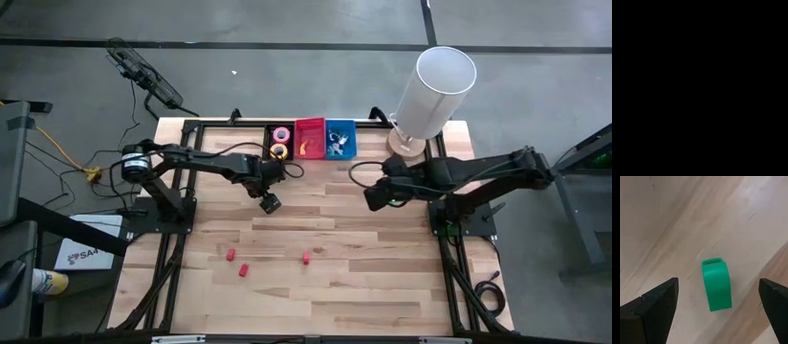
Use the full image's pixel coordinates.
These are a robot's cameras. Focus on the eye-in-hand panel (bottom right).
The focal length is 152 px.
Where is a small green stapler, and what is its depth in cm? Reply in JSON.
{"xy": [717, 284], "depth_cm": 10.3}
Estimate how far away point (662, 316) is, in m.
0.078
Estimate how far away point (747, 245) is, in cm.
11.9
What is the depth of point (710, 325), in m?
0.133
